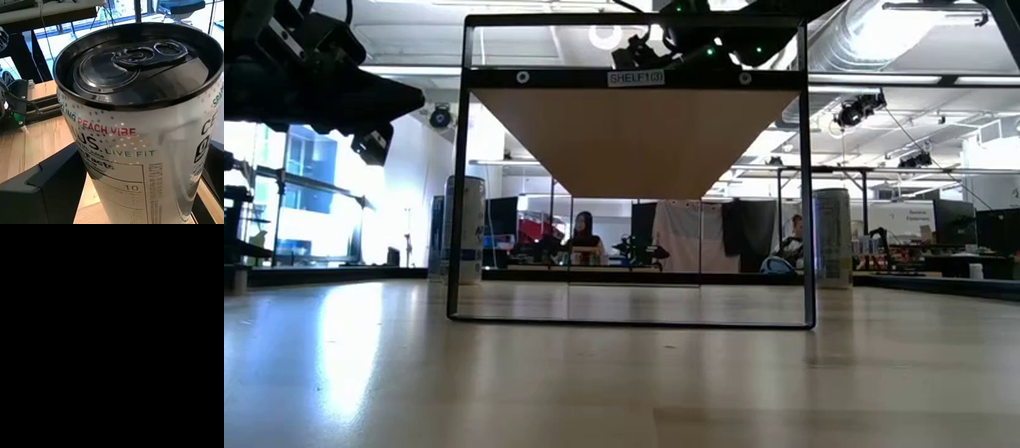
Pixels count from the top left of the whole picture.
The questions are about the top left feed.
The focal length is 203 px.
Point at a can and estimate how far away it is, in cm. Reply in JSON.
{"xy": [141, 118], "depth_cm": 5.6}
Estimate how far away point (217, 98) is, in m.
0.06
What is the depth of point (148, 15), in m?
3.20
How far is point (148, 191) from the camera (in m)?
0.08
